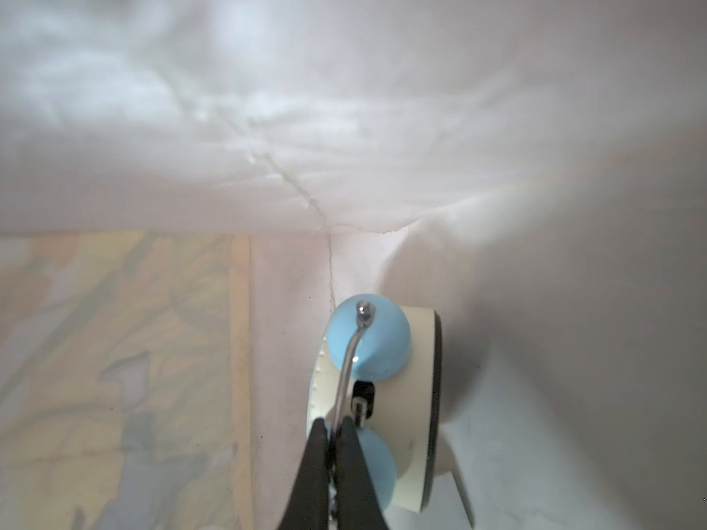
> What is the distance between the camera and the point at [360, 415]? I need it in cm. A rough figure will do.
roughly 10 cm
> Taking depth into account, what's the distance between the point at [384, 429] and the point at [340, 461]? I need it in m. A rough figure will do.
roughly 0.03 m
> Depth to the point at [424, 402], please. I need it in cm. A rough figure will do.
roughly 11 cm
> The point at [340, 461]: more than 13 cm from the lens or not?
no
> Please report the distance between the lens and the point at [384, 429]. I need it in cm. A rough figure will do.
roughly 10 cm
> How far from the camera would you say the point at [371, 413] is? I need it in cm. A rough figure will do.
roughly 11 cm
